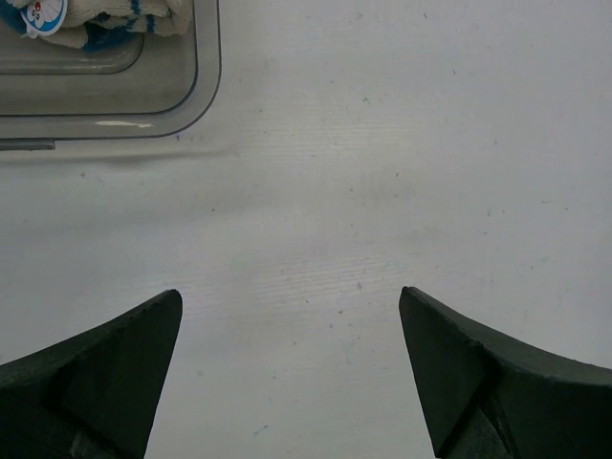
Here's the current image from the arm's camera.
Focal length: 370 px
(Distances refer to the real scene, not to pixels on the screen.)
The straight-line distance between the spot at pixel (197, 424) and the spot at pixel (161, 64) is 304 millimetres.
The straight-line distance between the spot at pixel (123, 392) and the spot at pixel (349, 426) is 309 millimetres.
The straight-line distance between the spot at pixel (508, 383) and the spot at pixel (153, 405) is 105 millimetres.
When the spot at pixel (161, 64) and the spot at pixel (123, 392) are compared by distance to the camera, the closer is the spot at pixel (123, 392).
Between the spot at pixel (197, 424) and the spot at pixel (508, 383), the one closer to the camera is the spot at pixel (508, 383).
